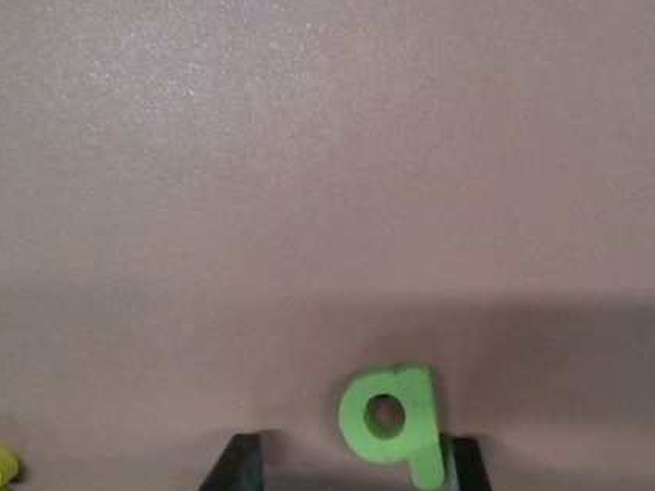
**Question:** What is the depth value of point [607, 94]?
**Answer:** 14.4 cm

**Question:** If I'm looking through this camera, how far away is point [3, 452]?
**Answer:** 17.2 cm

**Question:** What depth would a depth sensor at the camera report for point [494, 38]?
**Answer:** 14.7 cm

**Question:** what depth is point [5, 238] at
**Answer:** 17.0 cm

**Question:** What is the distance between the camera and point [594, 357]?
**Answer:** 14.9 cm

